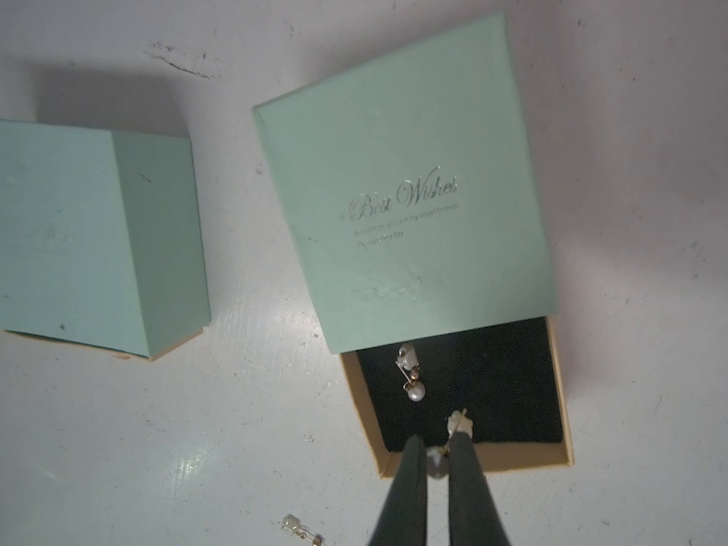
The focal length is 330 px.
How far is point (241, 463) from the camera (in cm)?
20.9
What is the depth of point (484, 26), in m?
0.102
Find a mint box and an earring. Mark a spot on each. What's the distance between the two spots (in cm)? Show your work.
Mint box: at (73, 204), depth ≈ 14.4 cm
Earring: at (408, 364), depth ≈ 15.5 cm
Offset across the image ≈ 16.2 cm
Depth offset = 15.5 - 14.4 = 1.1 cm
Straight-line distance = √(offset across the image² + depth offset²) = √(16.2² + 1.1²) = 16.2 cm
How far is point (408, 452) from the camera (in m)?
0.087
